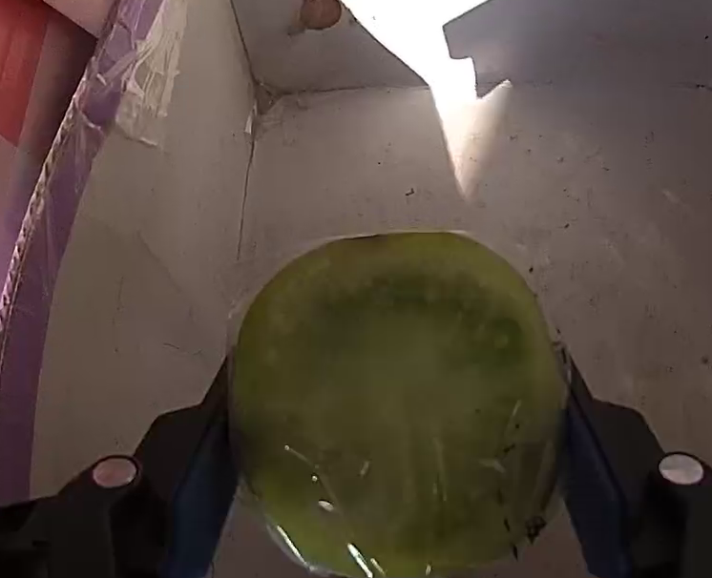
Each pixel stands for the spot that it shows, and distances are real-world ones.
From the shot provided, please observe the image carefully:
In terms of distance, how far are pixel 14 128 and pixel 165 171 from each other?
5.7 centimetres

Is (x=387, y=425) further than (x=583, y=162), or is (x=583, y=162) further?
(x=583, y=162)

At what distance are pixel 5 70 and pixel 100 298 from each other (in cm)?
6.4

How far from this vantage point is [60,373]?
129mm

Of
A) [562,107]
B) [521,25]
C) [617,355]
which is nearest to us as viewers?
[617,355]

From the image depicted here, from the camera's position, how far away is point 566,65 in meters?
0.246

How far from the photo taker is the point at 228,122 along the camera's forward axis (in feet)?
0.745

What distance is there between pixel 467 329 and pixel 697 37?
21.6 centimetres

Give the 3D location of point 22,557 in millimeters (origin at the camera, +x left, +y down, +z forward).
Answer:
(49, 41, 70)

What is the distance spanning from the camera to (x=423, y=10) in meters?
0.227

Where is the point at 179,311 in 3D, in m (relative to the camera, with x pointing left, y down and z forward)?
(0.059, 0.008, 0.191)

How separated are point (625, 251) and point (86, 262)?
19.7cm

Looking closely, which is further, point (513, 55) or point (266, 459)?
point (513, 55)

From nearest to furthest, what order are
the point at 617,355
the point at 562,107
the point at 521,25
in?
1. the point at 617,355
2. the point at 521,25
3. the point at 562,107

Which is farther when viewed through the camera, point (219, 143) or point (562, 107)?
point (562, 107)

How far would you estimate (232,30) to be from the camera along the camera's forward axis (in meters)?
0.220

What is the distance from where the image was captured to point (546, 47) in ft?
0.784

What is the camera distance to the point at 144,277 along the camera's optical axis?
169 millimetres

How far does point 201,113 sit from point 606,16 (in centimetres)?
17.4

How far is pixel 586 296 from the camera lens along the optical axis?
8.57 inches

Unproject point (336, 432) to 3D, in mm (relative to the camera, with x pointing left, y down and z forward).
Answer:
(3, 23, 92)

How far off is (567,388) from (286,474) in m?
0.051

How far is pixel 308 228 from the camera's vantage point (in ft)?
0.803
